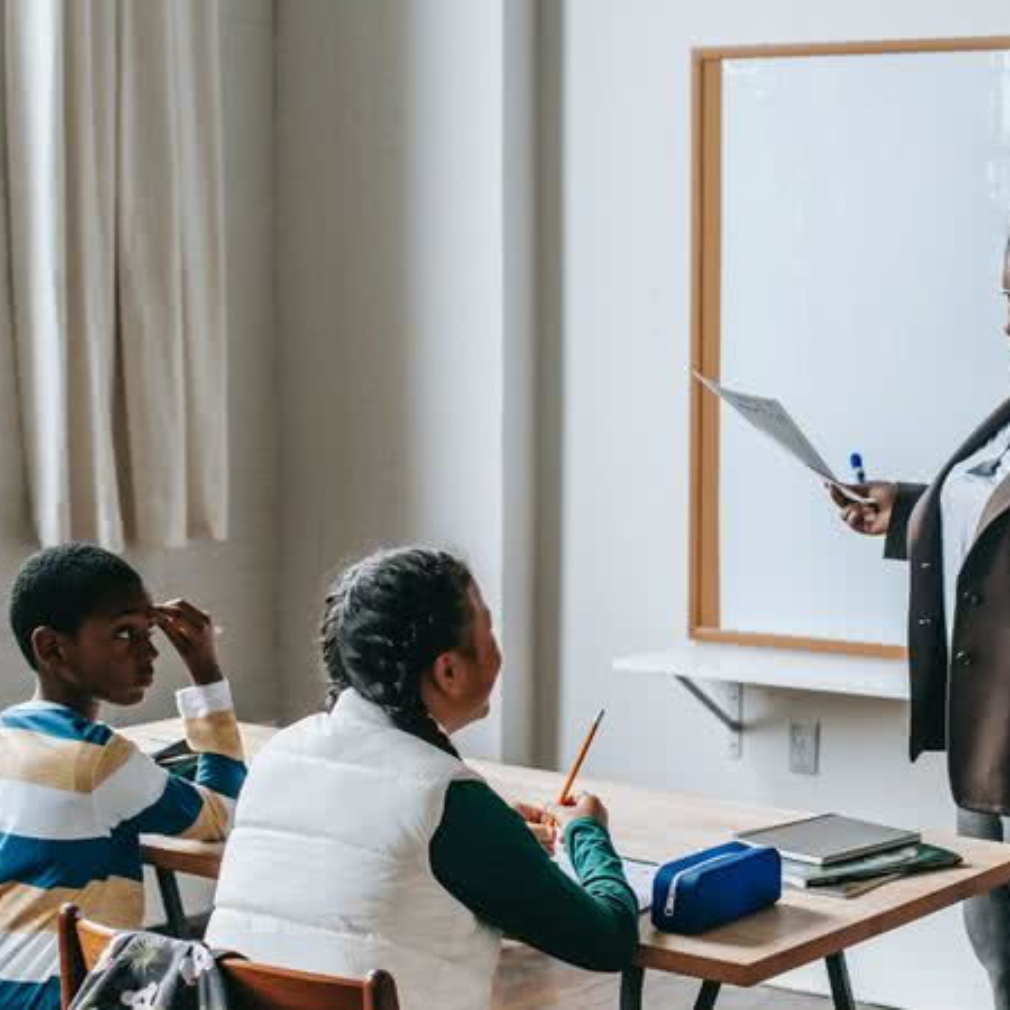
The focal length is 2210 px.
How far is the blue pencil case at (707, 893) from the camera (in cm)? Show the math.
Endpoints: (649, 909), (782, 865)
Physical size ≈ 15.8 cm
Size in pixels = √((782 − 649)² + (909 − 865)²) = 140 px
Distance from the camera = focal length × physical size / size in pixels = 2210 × 15.8 / 140 = 249.4 cm
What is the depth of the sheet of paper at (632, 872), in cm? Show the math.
Endpoints: (552, 858), (654, 877)
Physical size ≈ 12.4 cm
Size in pixels = √((654 − 552)² + (877 − 858)²) = 104 px
Distance from the camera = focal length × physical size / size in pixels = 2210 × 12.4 / 104 = 263.5 cm
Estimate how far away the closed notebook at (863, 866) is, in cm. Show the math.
Endpoints: (784, 879), (955, 853)
Physical size ≈ 21.3 cm
Size in pixels = √((955 − 784)² + (879 − 853)²) = 173 px
Distance from the camera = focal length × physical size / size in pixels = 2210 × 21.3 / 173 = 272.1 cm
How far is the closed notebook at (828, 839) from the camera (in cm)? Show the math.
Endpoints: (737, 838), (920, 839)
Physical size ≈ 23.0 cm
Size in pixels = √((920 − 737)² + (839 − 838)²) = 183 px
Distance from the camera = focal length × physical size / size in pixels = 2210 × 23.0 / 183 = 277.8 cm
